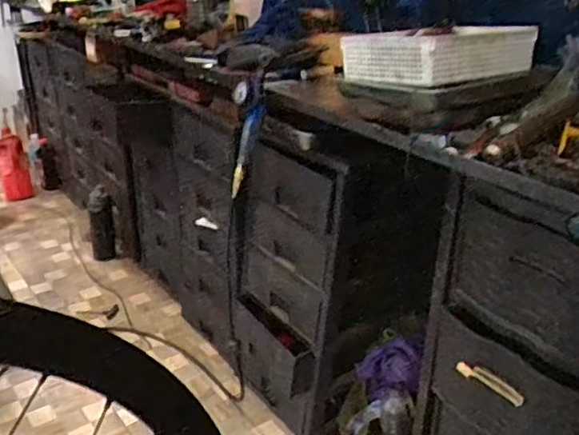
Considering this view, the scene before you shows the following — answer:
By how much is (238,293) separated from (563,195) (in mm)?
1020

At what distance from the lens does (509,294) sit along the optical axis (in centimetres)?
100.3

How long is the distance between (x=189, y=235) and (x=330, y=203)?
60.6cm

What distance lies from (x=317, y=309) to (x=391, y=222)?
346 millimetres

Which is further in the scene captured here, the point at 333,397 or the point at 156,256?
the point at 156,256

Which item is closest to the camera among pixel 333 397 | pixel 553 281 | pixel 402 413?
pixel 553 281

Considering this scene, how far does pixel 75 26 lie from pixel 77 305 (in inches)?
40.38

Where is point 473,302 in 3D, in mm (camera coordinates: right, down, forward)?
(324, 150, 1077)

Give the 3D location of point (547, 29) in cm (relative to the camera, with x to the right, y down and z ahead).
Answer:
(50.3, -36.8, 119.6)

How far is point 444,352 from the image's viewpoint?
1.117m

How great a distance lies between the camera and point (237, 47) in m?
1.477

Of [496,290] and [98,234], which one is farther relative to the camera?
[98,234]

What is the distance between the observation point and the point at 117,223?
2452mm

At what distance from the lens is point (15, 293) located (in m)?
2.231

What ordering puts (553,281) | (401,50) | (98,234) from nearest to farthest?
1. (553,281)
2. (401,50)
3. (98,234)

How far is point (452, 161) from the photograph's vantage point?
997mm

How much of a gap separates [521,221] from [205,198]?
103.2 centimetres

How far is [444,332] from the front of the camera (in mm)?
1100

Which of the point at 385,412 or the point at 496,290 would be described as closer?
the point at 496,290

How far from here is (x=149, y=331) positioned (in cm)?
205.6

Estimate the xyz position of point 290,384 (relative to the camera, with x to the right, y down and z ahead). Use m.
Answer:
(0.003, 0.423, 1.553)

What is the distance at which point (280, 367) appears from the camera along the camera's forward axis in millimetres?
1570

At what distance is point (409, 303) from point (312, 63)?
2.187 feet
